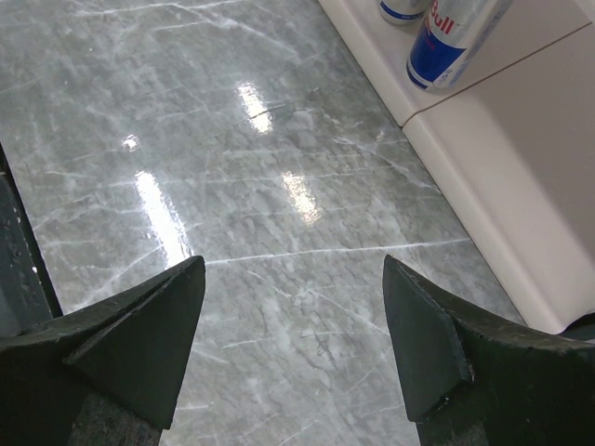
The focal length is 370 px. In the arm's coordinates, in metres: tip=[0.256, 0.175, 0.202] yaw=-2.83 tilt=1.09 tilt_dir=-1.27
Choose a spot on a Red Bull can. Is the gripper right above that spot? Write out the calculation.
Red Bull can: pixel (446, 42)
Going straight down, the gripper lands at: (297, 286)
Offset right in the picture ≈ 0.119 m
Offset up in the picture ≈ 0.187 m
Picture right, in the arm's axes = (cos(yaw), sin(yaw)) = (cos(-2.83), sin(-2.83)) = (-0.952, -0.307)
Picture up, in the arm's axes = (-sin(yaw), cos(yaw)) = (0.307, -0.952)
Move = offset right × picture right + offset up × picture up = 0.119 × (-0.952, -0.307) + 0.187 × (0.307, -0.952) = (-0.056, -0.215) m
Goal = tip + move = (0.256, 0.175) + (-0.056, -0.215) = (0.200, -0.040) m
Distance to move = √((-0.056)² + (-0.215)²) = 0.222 m
Lined up (within 0.02 m)? 0.222 ≥ 0.02, so no
